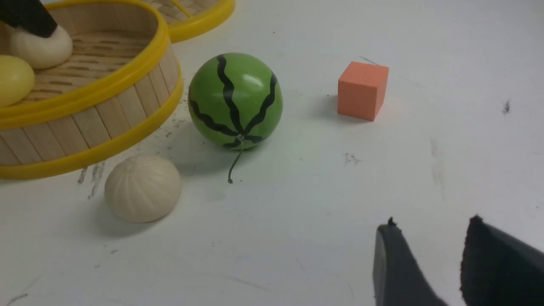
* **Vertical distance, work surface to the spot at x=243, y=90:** 6.3 cm
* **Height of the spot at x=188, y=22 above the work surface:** 1.9 cm
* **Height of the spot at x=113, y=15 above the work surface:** 4.7 cm
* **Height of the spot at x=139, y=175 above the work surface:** 3.6 cm
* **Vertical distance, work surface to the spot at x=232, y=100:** 5.9 cm
